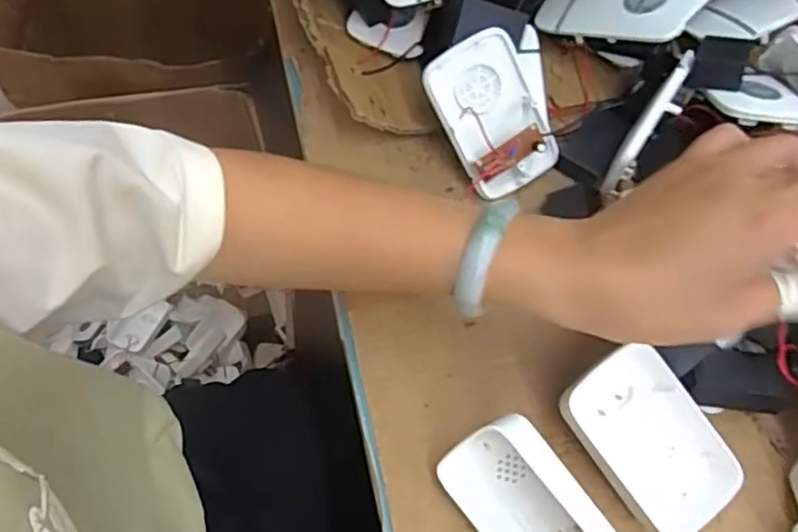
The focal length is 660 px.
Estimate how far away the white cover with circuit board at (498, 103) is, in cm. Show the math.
Edge pixels: (457, 43), (529, 184)
True span ~ 9.7 cm
Span in the image = sqrt((529 - 457)**2 + (184 - 43)**2) = 158 px
Depth = focal length * true span / span in the image = 660 * 9.7 / 158 = 40.5 cm
